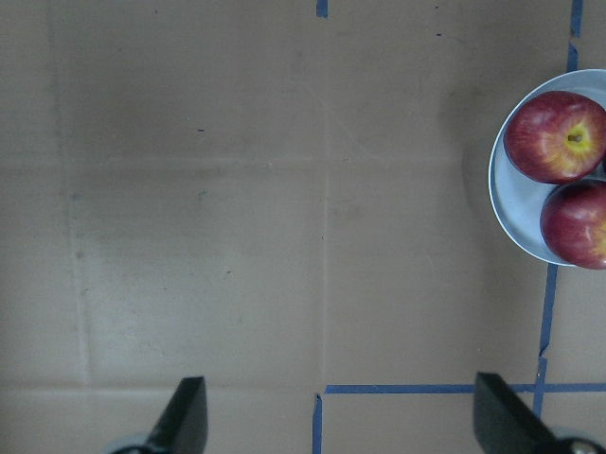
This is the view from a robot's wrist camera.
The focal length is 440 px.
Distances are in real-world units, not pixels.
Operator: Find the distance between point x=418, y=296 and point x=367, y=253. Tell me briefly.
Robot: Around 2.7 inches, point to point.
Operator: Please estimate how far point x=375, y=355 lies from point x=463, y=198. Answer in a sentence.
Robot: That's roughly 7.2 inches.
Operator: Find the distance between point x=418, y=296 and the camera. Tell me briefly.
Robot: Roughly 17.6 inches.
Operator: Which one is more in the foreground, point x=367, y=253 or point x=539, y=134? Answer in a sentence.
Robot: I'd say point x=539, y=134.
Operator: If I'm looking through this camera, how far away is point x=545, y=56? Answer in a sentence.
Robot: It's 16.1 inches away.
